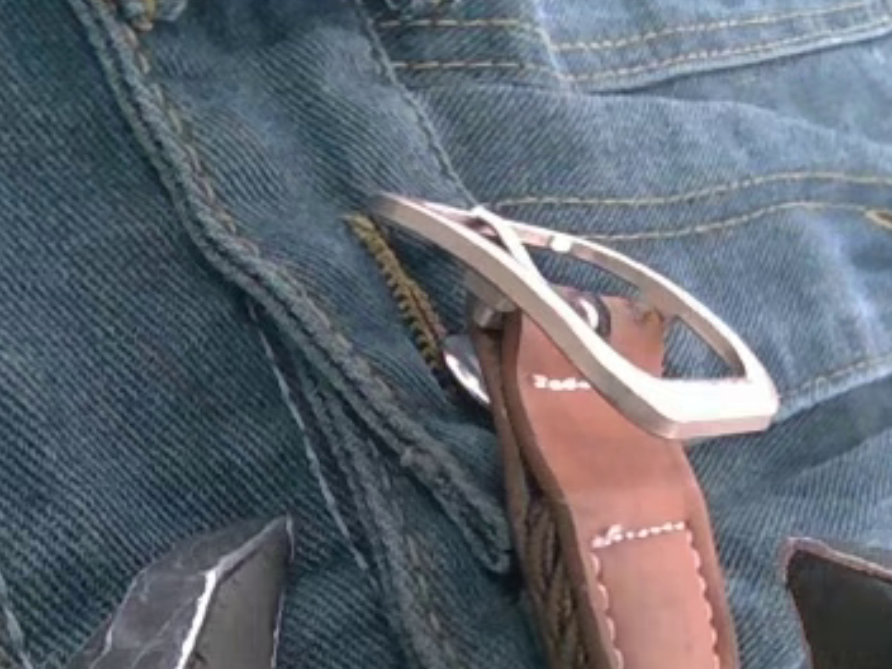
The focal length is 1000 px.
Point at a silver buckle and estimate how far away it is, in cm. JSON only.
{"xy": [675, 409], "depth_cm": 9.7}
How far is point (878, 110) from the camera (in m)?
0.229
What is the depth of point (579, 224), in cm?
14.2
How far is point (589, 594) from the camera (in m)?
0.098
